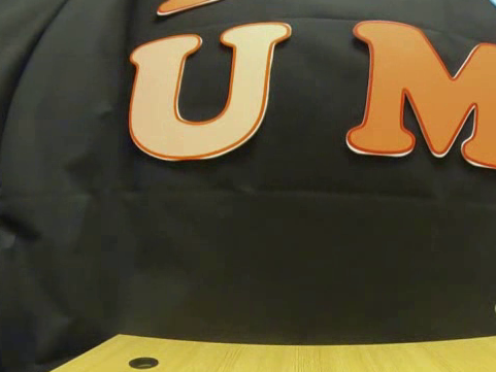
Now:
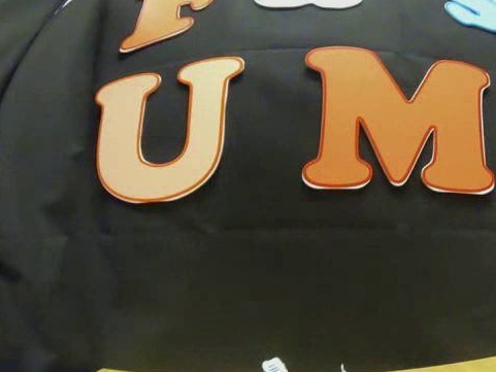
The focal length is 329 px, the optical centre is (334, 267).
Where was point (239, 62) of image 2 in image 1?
[286, 27]
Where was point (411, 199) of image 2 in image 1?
[451, 171]
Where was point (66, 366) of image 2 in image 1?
[83, 330]
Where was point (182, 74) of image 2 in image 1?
[224, 37]
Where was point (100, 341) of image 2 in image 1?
[121, 304]
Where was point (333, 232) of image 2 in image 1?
[373, 199]
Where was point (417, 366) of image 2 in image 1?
[444, 338]
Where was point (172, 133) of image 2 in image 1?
[213, 93]
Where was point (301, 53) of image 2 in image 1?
[349, 23]
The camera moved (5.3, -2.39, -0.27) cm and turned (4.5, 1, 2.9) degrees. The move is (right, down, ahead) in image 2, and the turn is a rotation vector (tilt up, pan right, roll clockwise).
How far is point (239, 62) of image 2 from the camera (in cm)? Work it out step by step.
In image 1: (286, 27)
Lens distortion: too large to triangulate
Depth: about 48.7 cm
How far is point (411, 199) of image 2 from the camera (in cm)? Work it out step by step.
In image 1: (451, 171)
Lens distortion: too large to triangulate
Depth: about 57.5 cm
